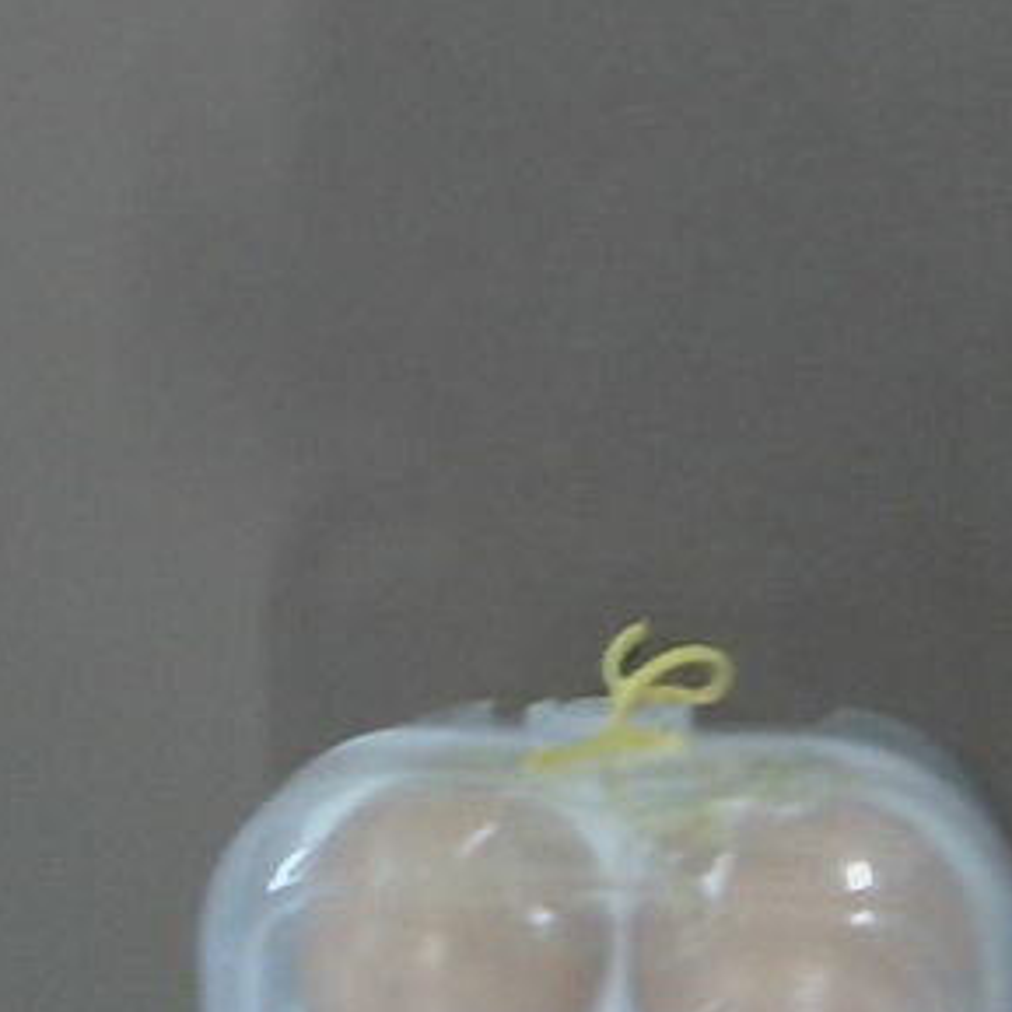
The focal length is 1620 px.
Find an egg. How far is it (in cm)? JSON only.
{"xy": [456, 929], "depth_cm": 19.9}
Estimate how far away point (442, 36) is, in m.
0.270
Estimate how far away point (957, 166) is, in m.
0.241
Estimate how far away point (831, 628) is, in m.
0.243
